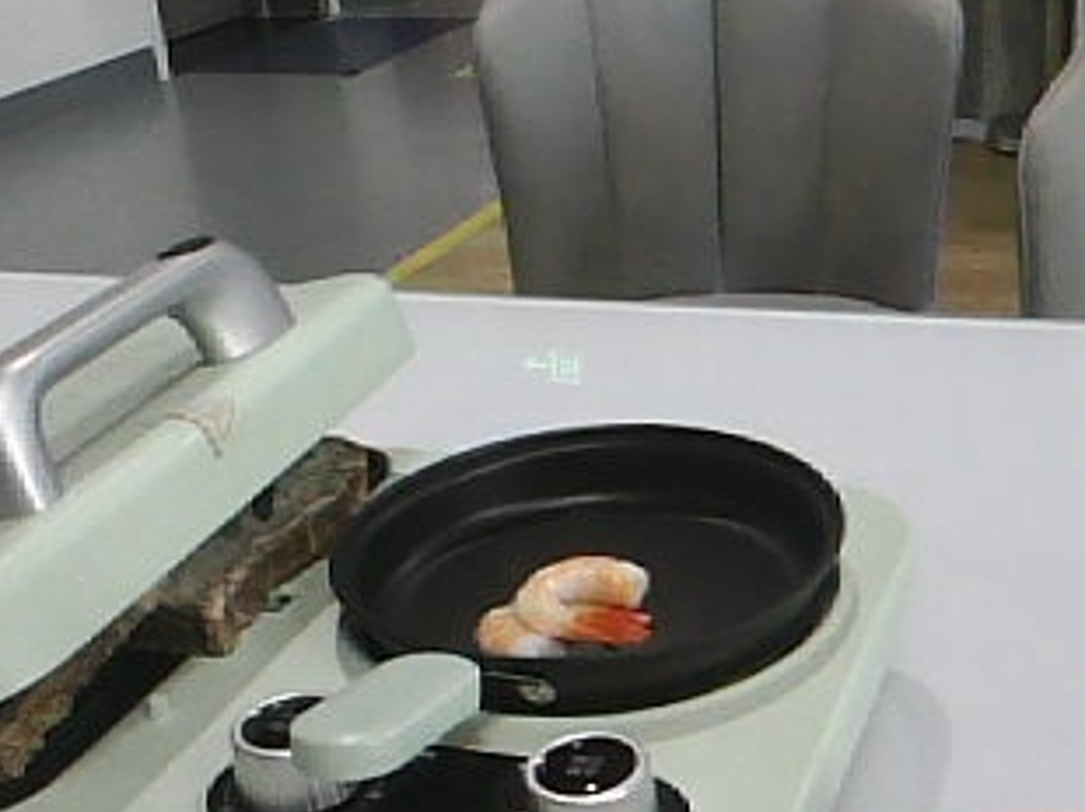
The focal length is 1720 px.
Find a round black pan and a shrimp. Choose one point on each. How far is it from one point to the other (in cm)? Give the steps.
Round black pan: at (726, 519), depth: about 59.6 cm
Shrimp: at (586, 600), depth: about 52.5 cm
Offset in the image plane: about 5.1 cm
Depth offset = 59.6 - 52.5 = 7.1 cm
Distance = sqrt(offset in the image plane^2 + depth offset^2) = sqrt(5.1^2 + 7.1^2) = 8.7 cm
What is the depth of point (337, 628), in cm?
53.9
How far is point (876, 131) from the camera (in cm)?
172.4
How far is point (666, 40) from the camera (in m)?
1.790
